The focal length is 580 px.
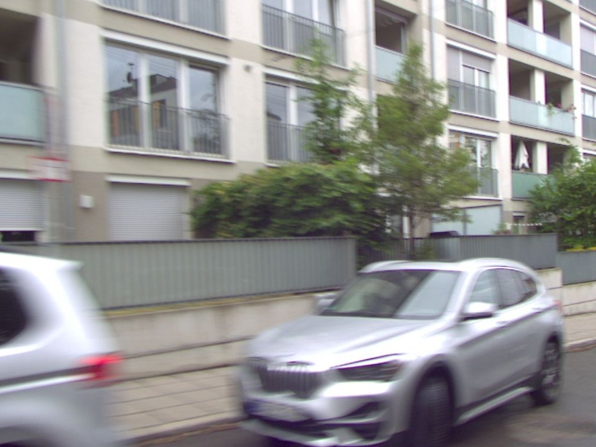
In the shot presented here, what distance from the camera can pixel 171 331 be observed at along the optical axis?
7641 mm

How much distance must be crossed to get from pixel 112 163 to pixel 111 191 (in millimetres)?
576

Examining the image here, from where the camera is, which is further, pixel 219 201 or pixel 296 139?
pixel 296 139

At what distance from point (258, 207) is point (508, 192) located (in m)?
13.6

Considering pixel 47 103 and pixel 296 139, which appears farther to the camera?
pixel 296 139

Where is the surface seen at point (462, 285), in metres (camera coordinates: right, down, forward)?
(1.50, 0.54, 5.23)

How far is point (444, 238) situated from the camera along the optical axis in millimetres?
12856

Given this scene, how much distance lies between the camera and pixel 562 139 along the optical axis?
960 inches

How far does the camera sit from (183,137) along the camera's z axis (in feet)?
43.4

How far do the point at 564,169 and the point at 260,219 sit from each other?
19.3 m

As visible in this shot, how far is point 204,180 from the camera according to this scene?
1319cm

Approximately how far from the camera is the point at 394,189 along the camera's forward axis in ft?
41.9

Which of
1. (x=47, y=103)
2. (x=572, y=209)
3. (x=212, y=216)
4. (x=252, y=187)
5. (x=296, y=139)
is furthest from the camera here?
(x=572, y=209)

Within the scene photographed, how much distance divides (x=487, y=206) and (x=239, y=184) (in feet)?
29.1

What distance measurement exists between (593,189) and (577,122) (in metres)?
5.92

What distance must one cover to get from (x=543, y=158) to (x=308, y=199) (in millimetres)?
16816

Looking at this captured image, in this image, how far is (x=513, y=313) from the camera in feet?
18.5

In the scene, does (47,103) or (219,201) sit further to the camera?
(219,201)

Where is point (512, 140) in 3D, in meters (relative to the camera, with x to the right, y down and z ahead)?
(8.08, -2.99, 21.85)

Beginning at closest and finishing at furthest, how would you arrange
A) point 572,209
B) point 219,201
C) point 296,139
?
point 219,201, point 296,139, point 572,209

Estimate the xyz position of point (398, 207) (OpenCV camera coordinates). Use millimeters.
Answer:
(2172, -322, 12520)

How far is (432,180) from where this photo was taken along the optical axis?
12.4 m

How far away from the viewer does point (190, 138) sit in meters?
13.3
